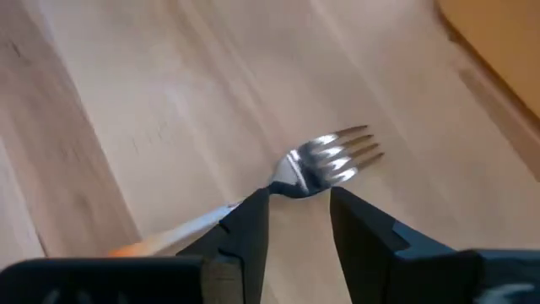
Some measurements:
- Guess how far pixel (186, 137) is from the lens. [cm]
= 13.6
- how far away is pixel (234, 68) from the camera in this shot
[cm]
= 14.3
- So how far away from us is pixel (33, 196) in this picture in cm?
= 13.3
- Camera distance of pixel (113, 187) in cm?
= 13.3
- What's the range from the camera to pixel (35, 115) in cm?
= 14.2
